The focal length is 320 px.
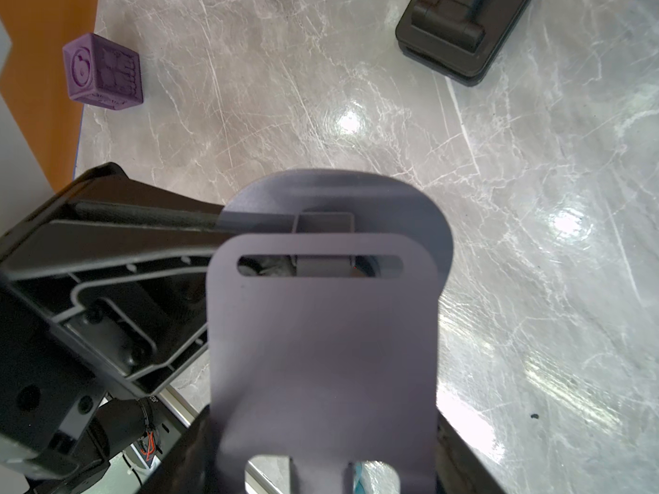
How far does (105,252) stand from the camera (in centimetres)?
9.0

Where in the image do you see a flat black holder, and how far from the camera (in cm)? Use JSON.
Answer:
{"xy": [467, 17], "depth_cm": 20.5}

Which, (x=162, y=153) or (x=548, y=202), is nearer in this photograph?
(x=548, y=202)

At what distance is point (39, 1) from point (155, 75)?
0.21 m

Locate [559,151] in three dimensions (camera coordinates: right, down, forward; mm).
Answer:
(158, -62, 222)

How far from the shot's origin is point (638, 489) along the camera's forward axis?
0.23 meters

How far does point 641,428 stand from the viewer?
0.23 meters

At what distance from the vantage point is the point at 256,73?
1.016 feet

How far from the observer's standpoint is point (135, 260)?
91 millimetres

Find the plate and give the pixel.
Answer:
(321, 356)

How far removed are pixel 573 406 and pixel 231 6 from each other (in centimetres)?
43.9

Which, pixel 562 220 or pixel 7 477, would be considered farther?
pixel 7 477

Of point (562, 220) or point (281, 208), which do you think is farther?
point (562, 220)

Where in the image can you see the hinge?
(321,261)

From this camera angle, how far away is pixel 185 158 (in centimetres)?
36.3

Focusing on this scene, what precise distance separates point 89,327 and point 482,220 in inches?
9.70

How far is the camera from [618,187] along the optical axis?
0.21 m

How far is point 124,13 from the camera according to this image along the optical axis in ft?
1.23

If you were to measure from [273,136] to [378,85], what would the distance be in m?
0.11

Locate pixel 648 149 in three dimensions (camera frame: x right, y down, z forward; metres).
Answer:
(0.200, -0.057, 0.204)
